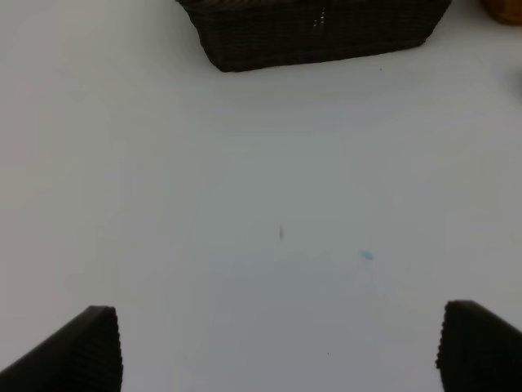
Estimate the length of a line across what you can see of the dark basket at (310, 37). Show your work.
True size ≈ 24.6 cm
Opposite edges: (199, 36), (428, 36)
Apparent size = 428 - 199 = 229 px
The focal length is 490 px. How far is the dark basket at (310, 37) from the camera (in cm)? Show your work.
Depth = focal length × true size / apparent size = 490 × 24.6 / 229 = 52.6 cm
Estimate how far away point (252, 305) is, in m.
0.38
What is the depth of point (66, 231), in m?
0.41
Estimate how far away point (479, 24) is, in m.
0.58
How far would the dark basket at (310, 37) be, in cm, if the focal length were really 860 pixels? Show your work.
Depth = focal length × true size / apparent size = 860 × 24.6 / 229 = 92.4 cm
